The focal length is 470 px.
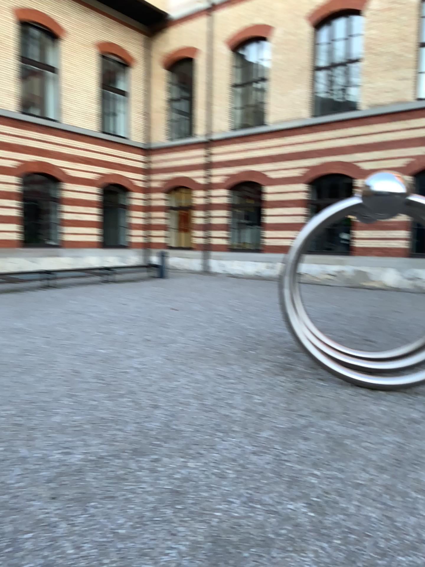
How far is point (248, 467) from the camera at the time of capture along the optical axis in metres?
3.12

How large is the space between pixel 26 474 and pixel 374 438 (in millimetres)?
2503

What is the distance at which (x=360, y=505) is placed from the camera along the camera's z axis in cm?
272

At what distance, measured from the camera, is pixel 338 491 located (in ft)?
9.34

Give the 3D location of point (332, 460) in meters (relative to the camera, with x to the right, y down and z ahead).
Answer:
(0.83, 1.27, 3.23)

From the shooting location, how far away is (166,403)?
4.22 metres

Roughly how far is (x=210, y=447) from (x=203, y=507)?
0.72 m

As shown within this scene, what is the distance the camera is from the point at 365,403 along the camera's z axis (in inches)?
171

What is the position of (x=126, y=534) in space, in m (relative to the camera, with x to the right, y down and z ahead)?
(-0.44, 1.33, 2.43)

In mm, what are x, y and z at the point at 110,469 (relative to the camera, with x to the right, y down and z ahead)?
(-656, 1249, 3039)

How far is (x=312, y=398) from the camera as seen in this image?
176 inches

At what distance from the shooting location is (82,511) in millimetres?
2598

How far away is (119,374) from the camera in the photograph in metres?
4.94

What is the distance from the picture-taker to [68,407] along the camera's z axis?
4.05 meters
